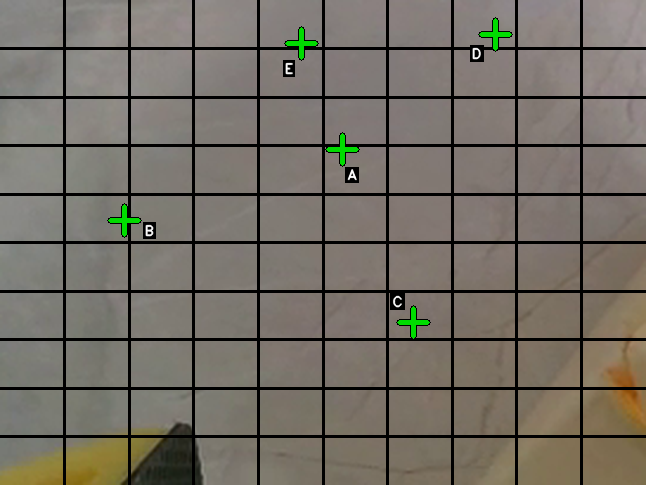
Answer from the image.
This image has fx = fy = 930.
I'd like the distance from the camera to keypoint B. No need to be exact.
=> 20 cm.
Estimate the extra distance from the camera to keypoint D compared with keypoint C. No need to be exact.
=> 5 cm.
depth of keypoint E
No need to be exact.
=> 23 cm.
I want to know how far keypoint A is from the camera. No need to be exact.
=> 22 cm.
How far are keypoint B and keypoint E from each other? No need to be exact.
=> 7 cm.
